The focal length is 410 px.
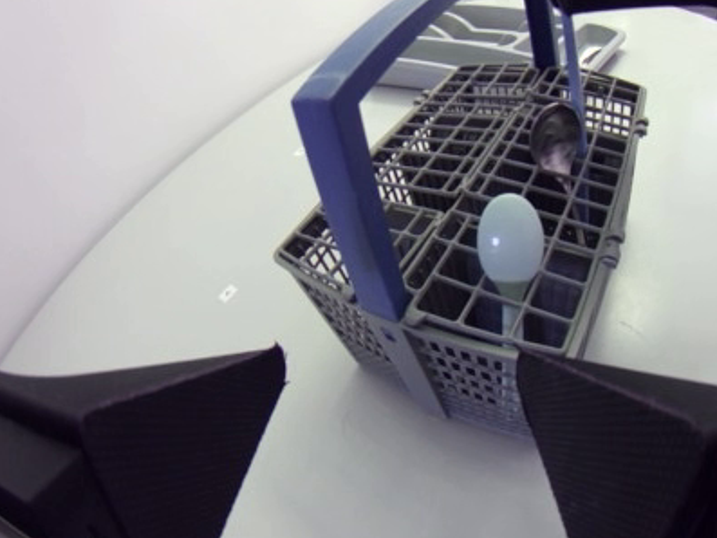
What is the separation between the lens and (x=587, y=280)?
0.133 meters

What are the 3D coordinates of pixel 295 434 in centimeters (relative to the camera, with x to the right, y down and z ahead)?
(-4.6, 11.5, 26.8)

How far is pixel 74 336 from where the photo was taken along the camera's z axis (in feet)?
1.451

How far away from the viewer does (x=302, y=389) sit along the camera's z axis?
290 millimetres

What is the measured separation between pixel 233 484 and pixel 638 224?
1.099 feet

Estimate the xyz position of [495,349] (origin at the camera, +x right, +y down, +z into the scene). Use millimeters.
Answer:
(48, 29, 137)

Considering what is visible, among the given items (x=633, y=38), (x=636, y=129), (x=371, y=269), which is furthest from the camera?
(x=633, y=38)

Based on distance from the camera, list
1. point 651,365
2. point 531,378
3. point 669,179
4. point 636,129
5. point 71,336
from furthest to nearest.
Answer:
1. point 71,336
2. point 669,179
3. point 651,365
4. point 636,129
5. point 531,378

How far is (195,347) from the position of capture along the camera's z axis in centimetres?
35.4

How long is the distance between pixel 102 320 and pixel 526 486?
48.7 centimetres

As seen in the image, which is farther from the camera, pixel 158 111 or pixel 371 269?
pixel 158 111

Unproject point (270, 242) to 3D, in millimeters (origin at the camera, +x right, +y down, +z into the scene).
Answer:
(-92, -27, 418)

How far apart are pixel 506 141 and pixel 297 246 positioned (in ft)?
0.414

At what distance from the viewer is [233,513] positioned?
239mm

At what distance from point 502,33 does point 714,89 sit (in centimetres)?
35.5

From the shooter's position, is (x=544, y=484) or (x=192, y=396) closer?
(x=192, y=396)

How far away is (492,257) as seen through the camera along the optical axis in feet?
0.513

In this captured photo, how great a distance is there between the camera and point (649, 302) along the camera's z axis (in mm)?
234

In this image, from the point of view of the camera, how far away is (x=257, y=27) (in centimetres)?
67.7

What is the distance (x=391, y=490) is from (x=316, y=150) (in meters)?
0.200

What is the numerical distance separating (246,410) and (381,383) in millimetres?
197

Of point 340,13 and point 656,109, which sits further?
point 340,13

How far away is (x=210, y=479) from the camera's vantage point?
68 mm
